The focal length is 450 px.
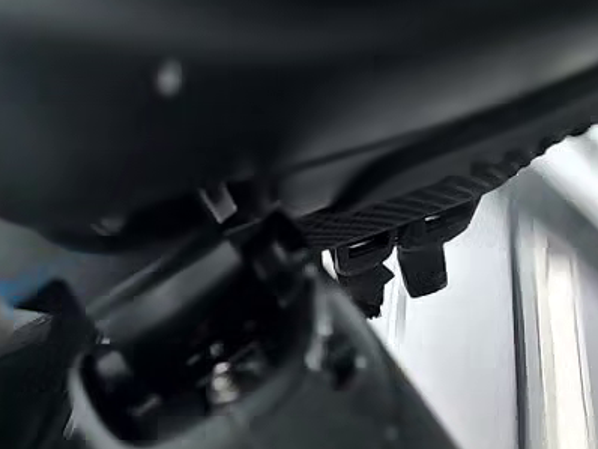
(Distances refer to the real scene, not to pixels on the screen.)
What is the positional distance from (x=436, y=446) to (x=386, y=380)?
0.011m

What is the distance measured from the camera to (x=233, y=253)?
0.068 metres

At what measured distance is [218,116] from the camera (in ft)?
0.183

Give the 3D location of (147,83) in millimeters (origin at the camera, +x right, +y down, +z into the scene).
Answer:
(-17, -16, 51)

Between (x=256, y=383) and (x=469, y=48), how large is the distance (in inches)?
1.89

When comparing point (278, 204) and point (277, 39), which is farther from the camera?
point (278, 204)

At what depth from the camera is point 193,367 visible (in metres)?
0.066

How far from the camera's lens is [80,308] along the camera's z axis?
0.219ft

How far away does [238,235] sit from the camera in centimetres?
6.9

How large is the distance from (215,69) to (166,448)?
4.8 centimetres

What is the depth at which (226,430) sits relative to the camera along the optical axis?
0.054 meters

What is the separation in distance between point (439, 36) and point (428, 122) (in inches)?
0.55

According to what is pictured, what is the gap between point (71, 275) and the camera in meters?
0.066

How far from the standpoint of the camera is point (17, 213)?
0.195 feet

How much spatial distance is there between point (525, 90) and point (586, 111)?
16 mm

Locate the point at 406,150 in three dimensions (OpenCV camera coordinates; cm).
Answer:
(1.5, -1.0, 7.2)

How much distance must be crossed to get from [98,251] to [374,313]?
0.094m

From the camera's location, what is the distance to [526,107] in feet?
0.242

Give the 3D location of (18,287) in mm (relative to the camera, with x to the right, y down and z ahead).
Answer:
(-45, 10, 66)
